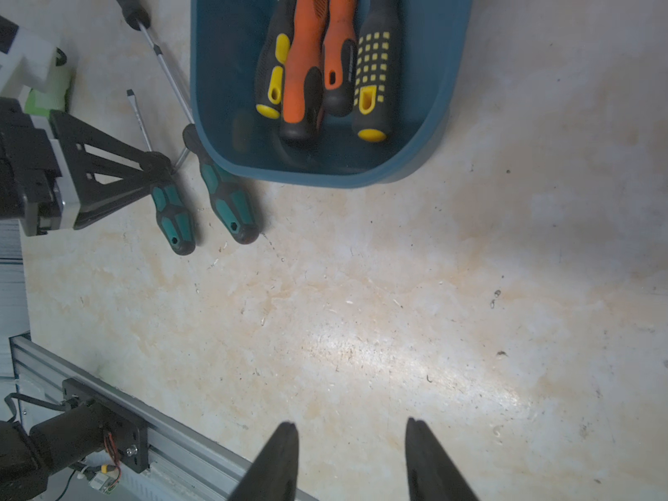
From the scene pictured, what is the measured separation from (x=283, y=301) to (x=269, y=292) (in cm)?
1.7

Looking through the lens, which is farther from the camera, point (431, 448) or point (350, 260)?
point (350, 260)

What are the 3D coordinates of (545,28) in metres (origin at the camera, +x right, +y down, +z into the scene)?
(0.116, -0.113, 0.153)

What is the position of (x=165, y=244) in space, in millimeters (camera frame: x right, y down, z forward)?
(-185, -5, 326)

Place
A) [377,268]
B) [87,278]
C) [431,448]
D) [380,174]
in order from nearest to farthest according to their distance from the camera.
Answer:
[431,448] → [380,174] → [377,268] → [87,278]

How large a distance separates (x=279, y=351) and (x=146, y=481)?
12.12 inches

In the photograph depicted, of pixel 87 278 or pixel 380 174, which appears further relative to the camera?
pixel 87 278

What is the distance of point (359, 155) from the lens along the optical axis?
0.20 meters

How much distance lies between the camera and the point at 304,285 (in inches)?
9.48

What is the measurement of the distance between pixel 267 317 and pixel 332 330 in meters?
0.07

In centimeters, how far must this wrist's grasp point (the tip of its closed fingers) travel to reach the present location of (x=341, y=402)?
15.2

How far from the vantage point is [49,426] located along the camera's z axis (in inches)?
14.21

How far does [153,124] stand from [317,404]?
0.32 meters

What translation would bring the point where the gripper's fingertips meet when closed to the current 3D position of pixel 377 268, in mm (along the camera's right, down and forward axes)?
(26, -43, 116)

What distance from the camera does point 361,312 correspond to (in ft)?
0.71

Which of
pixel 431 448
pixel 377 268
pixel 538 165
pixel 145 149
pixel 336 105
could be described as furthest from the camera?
pixel 145 149

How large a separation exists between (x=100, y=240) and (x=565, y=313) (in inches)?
19.55

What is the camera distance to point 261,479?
0.214 feet

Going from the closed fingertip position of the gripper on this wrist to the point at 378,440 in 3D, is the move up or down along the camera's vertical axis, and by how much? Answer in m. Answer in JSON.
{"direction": "down", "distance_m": 0.086}

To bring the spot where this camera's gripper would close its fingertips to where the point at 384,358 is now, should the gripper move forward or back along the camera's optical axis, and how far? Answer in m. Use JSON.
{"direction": "forward", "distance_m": 0.117}

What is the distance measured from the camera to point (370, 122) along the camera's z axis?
0.563 feet

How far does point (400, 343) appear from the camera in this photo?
20.3cm

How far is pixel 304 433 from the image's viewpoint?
9.87 inches

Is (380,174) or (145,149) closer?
(380,174)

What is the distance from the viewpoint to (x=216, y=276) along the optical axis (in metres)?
0.29

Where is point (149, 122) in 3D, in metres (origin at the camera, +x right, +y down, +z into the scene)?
(-0.196, -0.126, 0.323)

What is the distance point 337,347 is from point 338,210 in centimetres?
10.4
